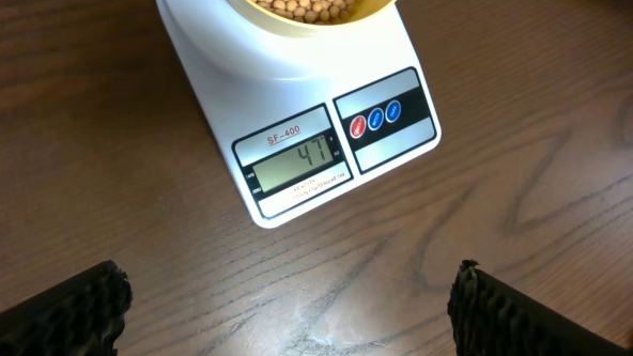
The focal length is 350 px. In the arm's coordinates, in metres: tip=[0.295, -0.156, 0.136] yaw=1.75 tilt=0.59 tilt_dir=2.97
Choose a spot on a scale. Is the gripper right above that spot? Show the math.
Scale: pixel (315, 102)
Going straight down, the gripper lands at: (244, 233)
Gap right in the image ≈ 0.042 m
Gap up in the image ≈ 0.087 m
Image right, in the arm's axes = (cos(yaw), sin(yaw)) = (cos(1.75), sin(1.75)) = (-0.178, 0.984)
Image up, in the arm's axes = (-sin(yaw), cos(yaw)) = (-0.984, -0.178)
Move = gap right · image right + gap up · image up = 0.042 · (-0.178, 0.984) + 0.087 · (-0.984, -0.178) = (-0.093, 0.026) m
New position = tip + move = (0.295, -0.156) + (-0.093, 0.026) = (0.202, -0.130) m
Distance to move = √((-0.093)² + 0.026²) = 0.097 m
Lined up (within 0.02 m)? 0.097 ≥ 0.02, so no
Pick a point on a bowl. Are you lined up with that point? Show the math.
Bowl: pixel (273, 24)
Going straight down, the gripper lands at: (244, 233)
Gap right in the image ≈ 0.005 m
Gap up in the image ≈ 0.111 m
Image right, in the arm's axes = (cos(yaw), sin(yaw)) = (cos(1.75), sin(1.75)) = (-0.178, 0.984)
Image up, in the arm's axes = (-sin(yaw), cos(yaw)) = (-0.984, -0.178)
Move = gap right · image right + gap up · image up = 0.005 · (-0.178, 0.984) + 0.111 · (-0.984, -0.178) = (-0.110, -0.015) m
New position = tip + move = (0.295, -0.156) + (-0.110, -0.015) = (0.185, -0.171) m
Distance to move = √((-0.110)² + (-0.015)²) = 0.111 m
Lined up (within 0.02 m)? 0.111 ≥ 0.02, so no
